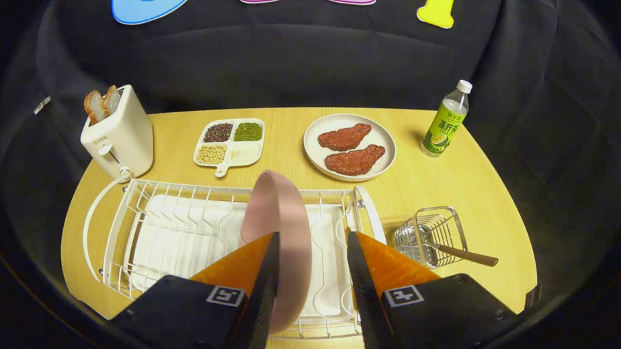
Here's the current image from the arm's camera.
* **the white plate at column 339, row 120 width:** 0.198 m.
